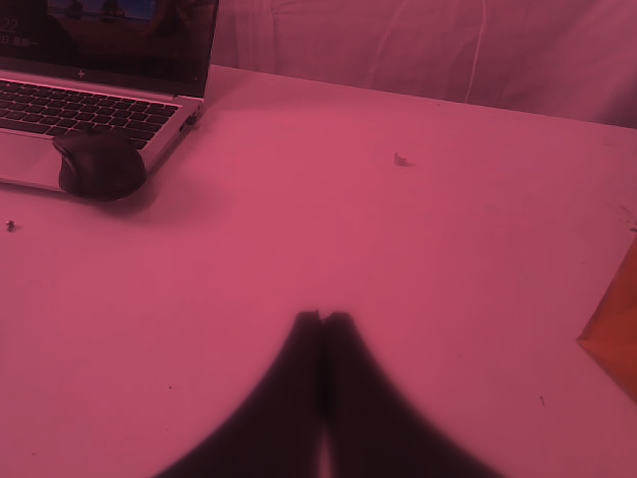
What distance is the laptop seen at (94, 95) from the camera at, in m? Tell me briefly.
Roughly 0.545 m.

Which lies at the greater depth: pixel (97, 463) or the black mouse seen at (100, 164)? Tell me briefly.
the black mouse seen at (100, 164)

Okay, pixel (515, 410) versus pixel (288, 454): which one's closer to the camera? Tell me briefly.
Looks like pixel (288, 454).

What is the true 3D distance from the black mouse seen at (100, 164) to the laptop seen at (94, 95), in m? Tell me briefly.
That's roughly 0.192 m.

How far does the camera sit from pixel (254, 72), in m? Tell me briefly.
Around 0.702 m.

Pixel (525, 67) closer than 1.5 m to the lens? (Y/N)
Y

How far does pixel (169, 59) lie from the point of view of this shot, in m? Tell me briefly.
Looks like 0.562 m.

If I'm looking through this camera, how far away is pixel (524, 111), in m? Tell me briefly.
Roughly 0.727 m from the viewpoint.

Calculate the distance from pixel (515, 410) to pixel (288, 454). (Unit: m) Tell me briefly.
Roughly 0.282 m in a straight line.

